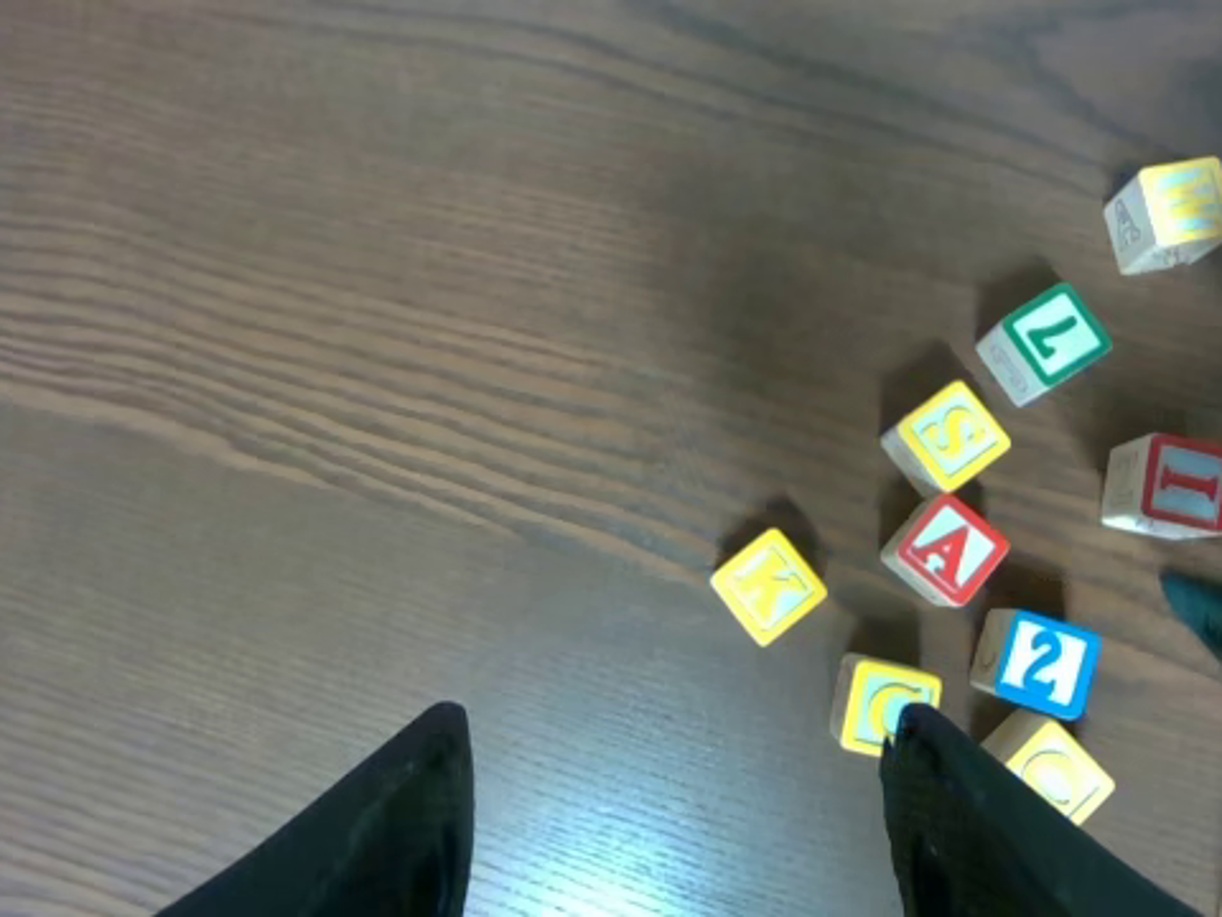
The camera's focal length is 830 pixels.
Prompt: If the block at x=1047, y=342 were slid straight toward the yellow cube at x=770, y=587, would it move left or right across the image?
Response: left

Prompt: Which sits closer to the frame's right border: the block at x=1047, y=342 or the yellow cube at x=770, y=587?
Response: the block

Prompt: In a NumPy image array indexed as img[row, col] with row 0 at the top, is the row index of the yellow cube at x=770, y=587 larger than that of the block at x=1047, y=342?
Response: yes

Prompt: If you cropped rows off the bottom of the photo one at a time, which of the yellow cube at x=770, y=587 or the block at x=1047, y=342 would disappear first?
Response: the yellow cube

